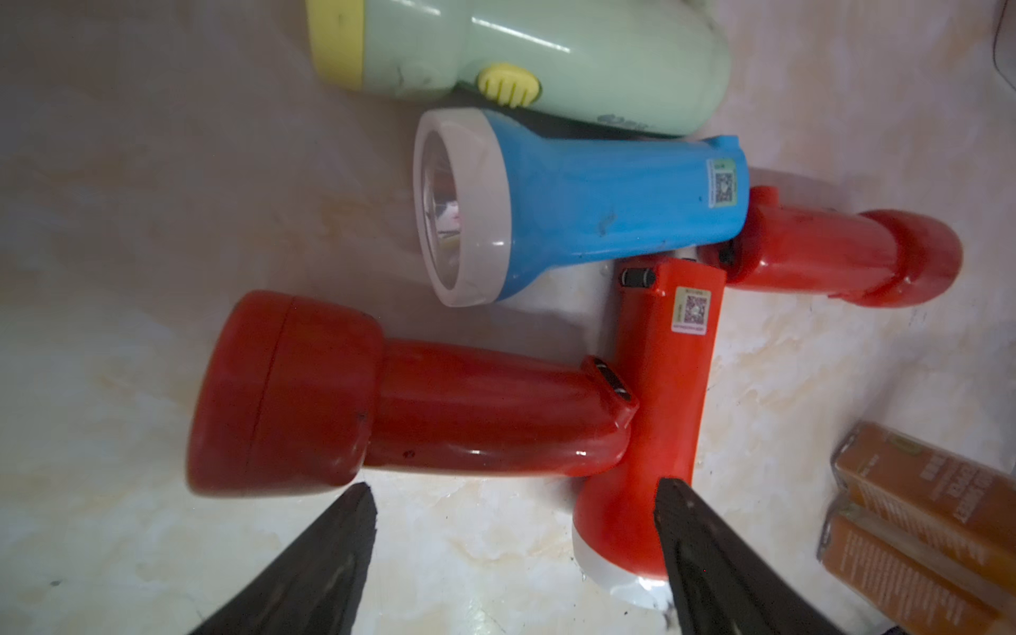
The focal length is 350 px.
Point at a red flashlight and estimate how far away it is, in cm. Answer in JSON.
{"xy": [319, 400], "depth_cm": 7.7}
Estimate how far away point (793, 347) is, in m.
0.20
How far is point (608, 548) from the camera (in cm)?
12.7
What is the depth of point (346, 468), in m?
0.08
